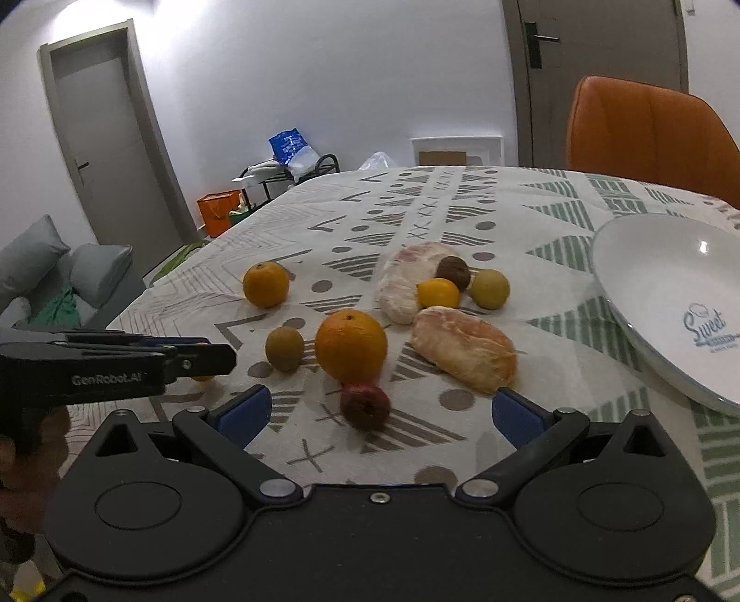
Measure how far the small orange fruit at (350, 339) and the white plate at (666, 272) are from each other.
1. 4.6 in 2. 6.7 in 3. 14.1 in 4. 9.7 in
4.
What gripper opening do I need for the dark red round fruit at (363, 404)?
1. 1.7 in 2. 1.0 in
2.
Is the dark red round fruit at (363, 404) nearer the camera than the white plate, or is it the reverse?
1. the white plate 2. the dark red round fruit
2.
